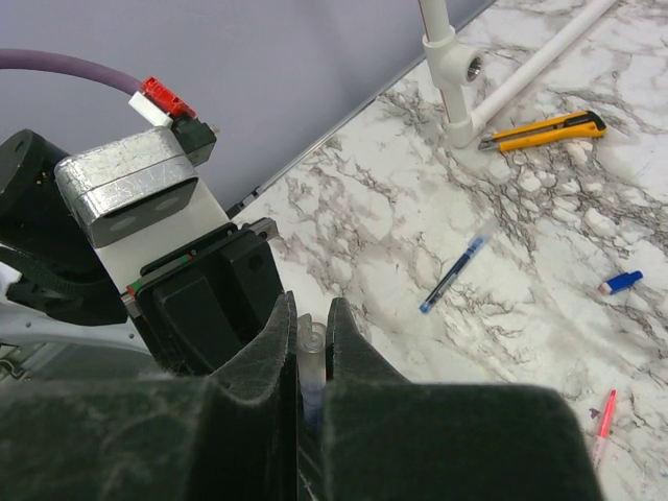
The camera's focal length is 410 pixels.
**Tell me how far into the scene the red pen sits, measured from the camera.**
0.029 metres.

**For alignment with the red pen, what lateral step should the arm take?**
0.024 metres to the right.

